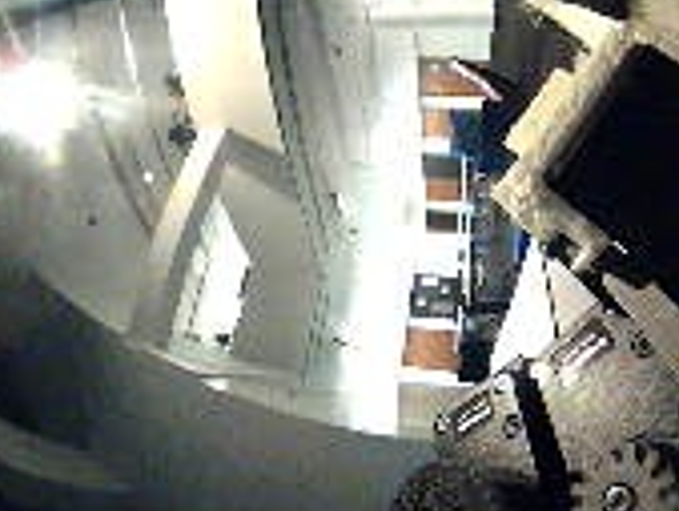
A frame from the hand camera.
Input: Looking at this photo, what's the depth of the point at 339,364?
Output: ~5339 mm.
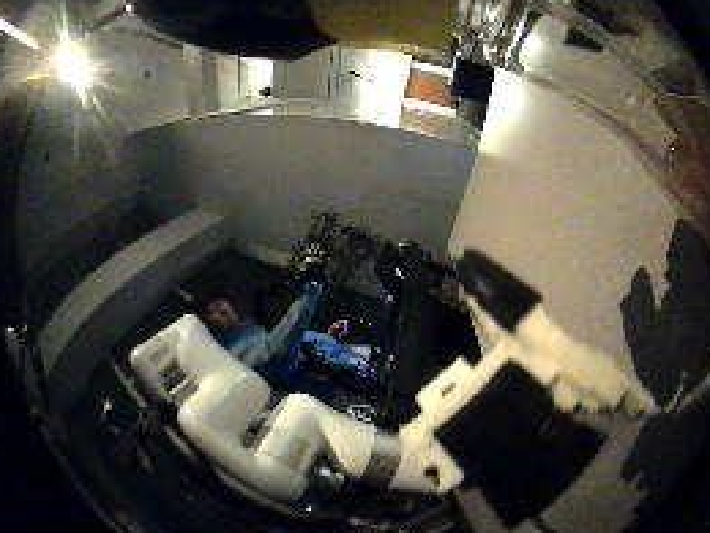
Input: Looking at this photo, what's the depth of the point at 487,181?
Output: ~441 mm.
